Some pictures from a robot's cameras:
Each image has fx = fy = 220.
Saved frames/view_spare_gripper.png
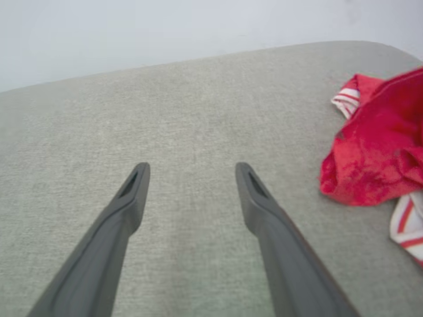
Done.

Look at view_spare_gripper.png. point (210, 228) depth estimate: 14.0cm
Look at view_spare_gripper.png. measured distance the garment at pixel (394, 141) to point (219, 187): 12.0cm
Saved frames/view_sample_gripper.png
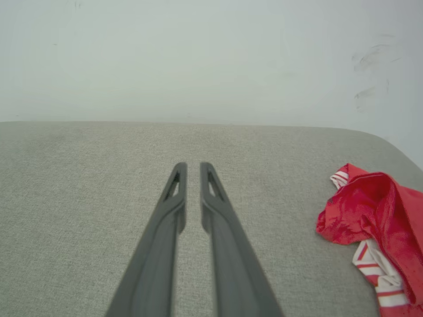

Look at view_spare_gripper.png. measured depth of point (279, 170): 16.7cm
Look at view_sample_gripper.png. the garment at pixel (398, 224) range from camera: 21.7cm
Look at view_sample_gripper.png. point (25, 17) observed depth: 53.0cm
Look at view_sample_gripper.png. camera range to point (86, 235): 24.5cm
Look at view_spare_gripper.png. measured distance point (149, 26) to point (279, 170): 45.3cm
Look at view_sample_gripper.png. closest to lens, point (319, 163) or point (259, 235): point (259, 235)
